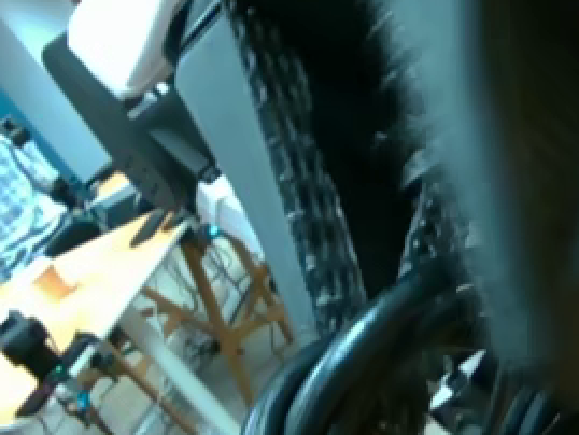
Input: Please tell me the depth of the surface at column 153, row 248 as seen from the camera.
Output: The camera is 69.3 in from the surface at column 153, row 248.
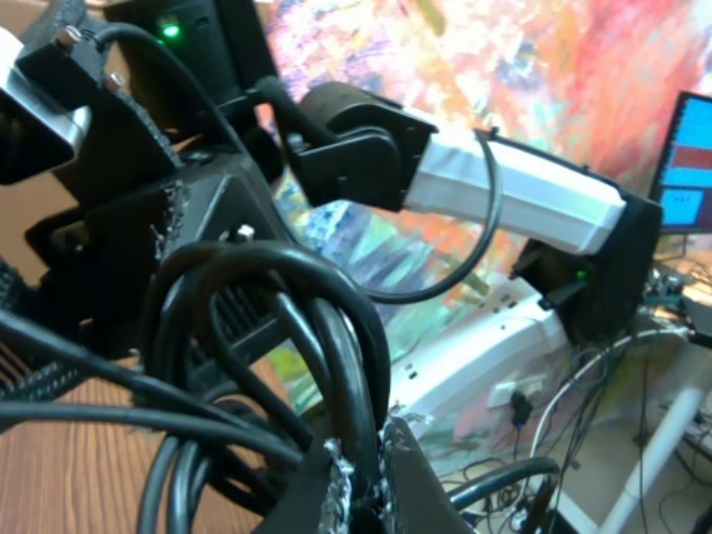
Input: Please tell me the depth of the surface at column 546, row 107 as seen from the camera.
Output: The camera is 43.6 in from the surface at column 546, row 107.
